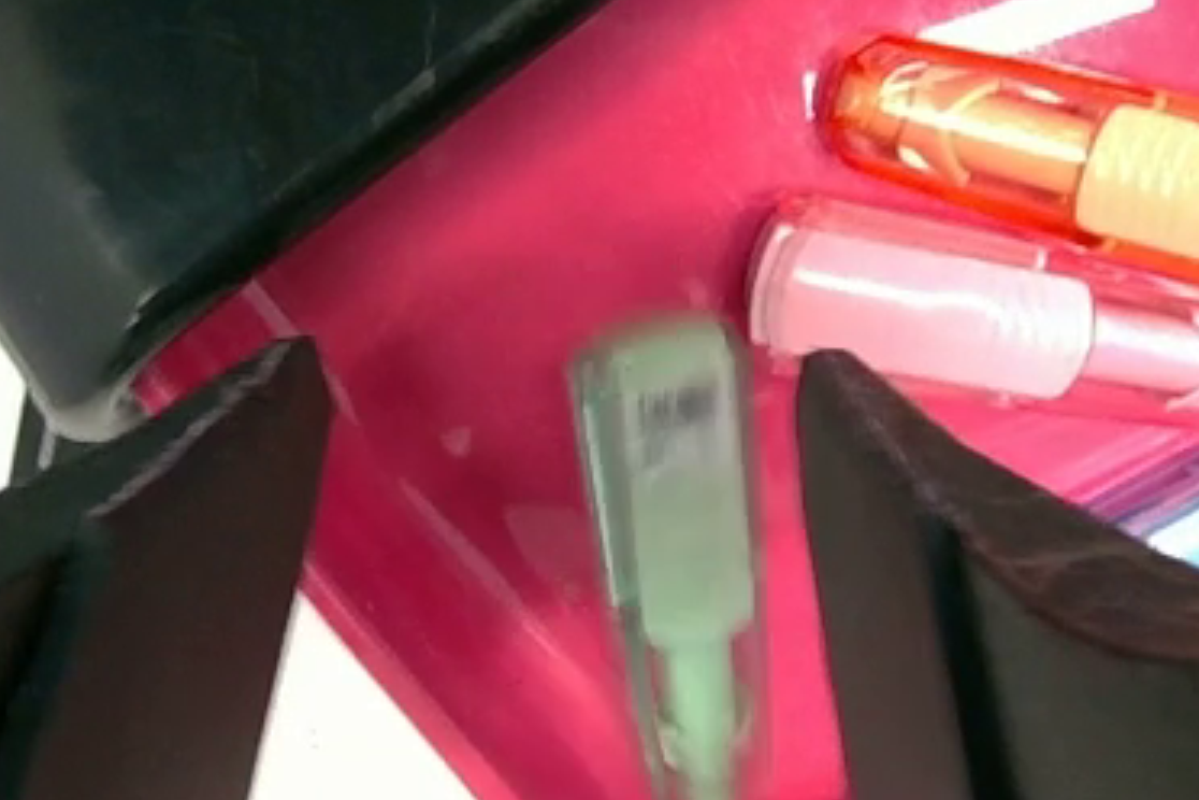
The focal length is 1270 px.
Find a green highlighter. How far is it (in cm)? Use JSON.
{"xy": [659, 388], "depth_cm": 18.2}
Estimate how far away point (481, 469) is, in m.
0.198
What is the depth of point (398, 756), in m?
0.333
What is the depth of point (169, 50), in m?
0.145
